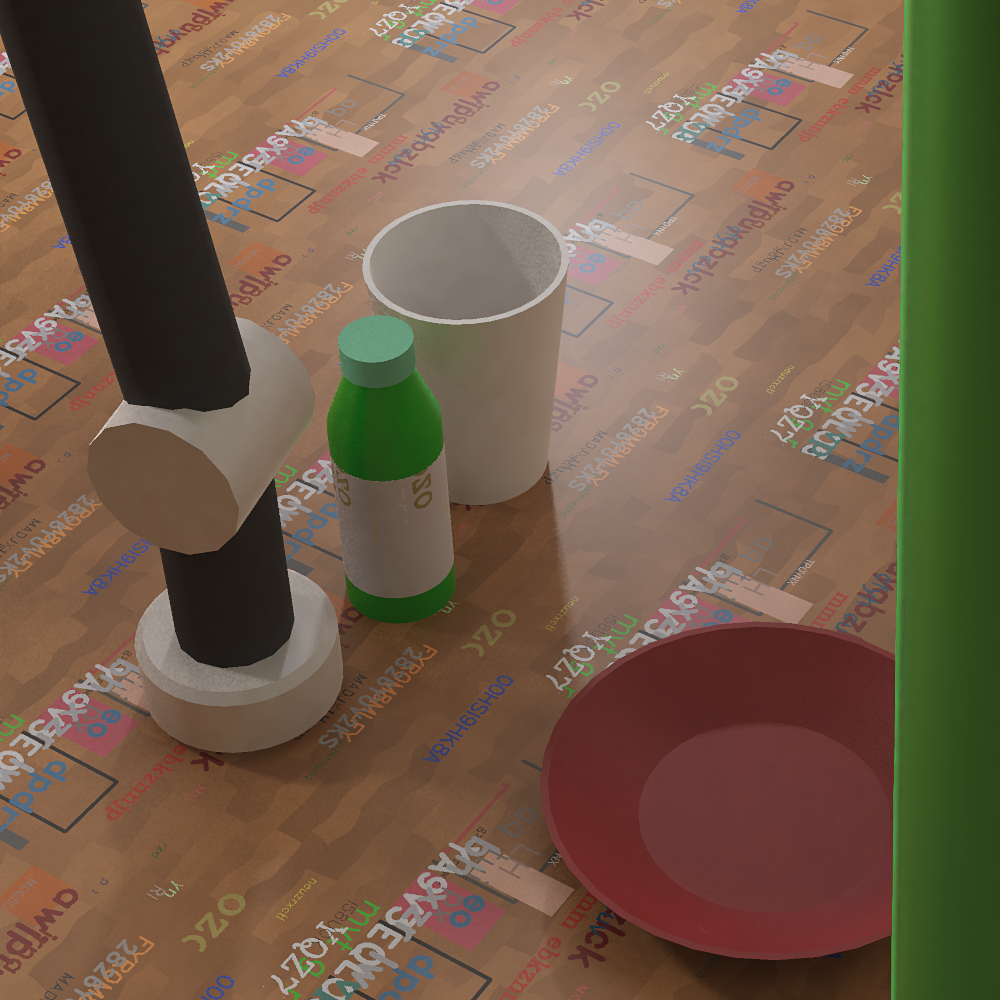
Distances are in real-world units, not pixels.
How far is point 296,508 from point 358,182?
0.823 feet

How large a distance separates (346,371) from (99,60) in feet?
0.67

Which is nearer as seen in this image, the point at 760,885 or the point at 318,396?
the point at 760,885

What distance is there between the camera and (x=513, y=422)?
1.12 metres

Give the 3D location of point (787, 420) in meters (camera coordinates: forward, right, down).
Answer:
(1.183, 0.131, -0.036)

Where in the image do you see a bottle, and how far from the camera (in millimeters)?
(389,476), 1042 millimeters

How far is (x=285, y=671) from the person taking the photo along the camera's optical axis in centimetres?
103.1

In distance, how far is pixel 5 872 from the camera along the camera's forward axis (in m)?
1.01

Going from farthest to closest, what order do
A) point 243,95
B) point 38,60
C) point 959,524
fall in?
point 243,95 → point 38,60 → point 959,524

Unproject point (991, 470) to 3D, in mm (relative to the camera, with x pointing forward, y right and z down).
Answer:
(502, 95, -6)

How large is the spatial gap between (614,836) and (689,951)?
0.06 metres

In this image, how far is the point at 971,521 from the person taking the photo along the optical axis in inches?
20.13

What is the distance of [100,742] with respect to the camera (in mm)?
1055

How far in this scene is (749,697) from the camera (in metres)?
1.04

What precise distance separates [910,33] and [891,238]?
81.1 centimetres

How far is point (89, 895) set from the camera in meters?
1.00

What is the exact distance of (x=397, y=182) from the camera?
133.9 centimetres

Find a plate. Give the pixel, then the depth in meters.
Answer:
(734, 789), 1.014 meters
